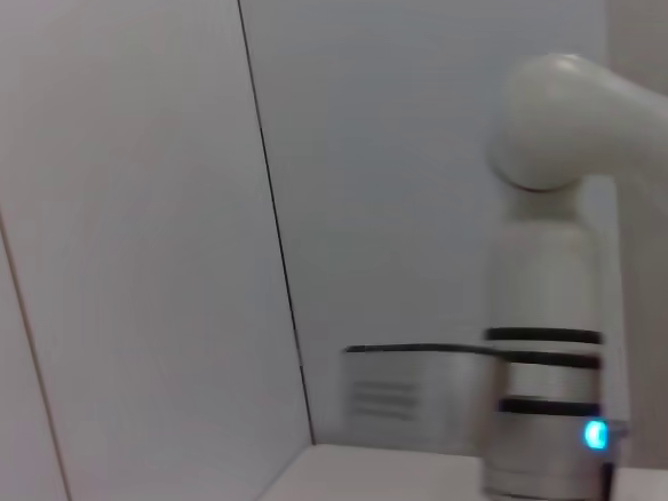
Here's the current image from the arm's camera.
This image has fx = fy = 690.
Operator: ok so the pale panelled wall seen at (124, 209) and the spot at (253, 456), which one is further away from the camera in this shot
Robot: the spot at (253, 456)
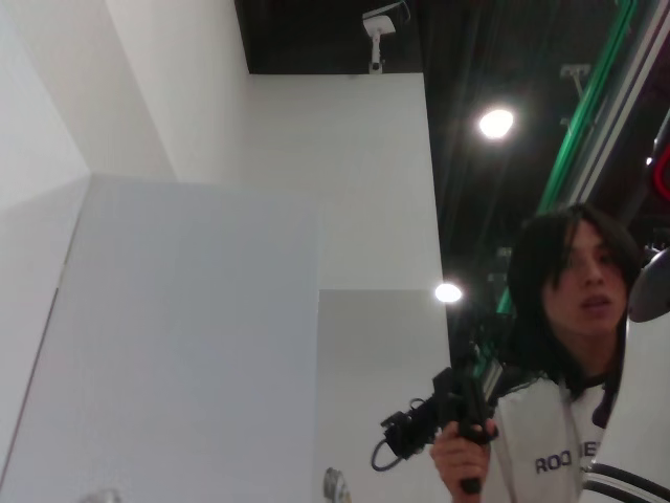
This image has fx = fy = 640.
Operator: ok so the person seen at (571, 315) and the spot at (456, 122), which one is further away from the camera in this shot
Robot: the spot at (456, 122)
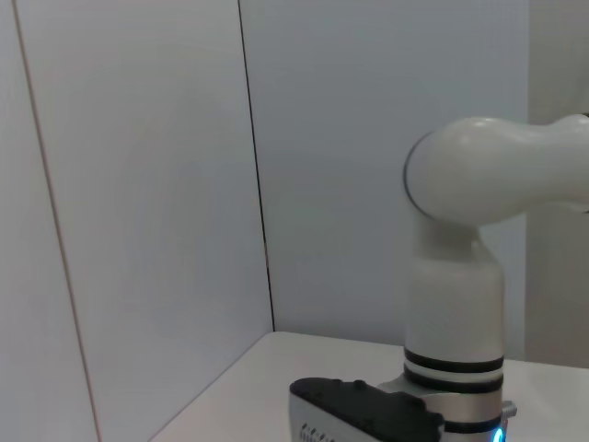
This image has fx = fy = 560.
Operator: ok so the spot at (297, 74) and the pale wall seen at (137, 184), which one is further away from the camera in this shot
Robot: the spot at (297, 74)
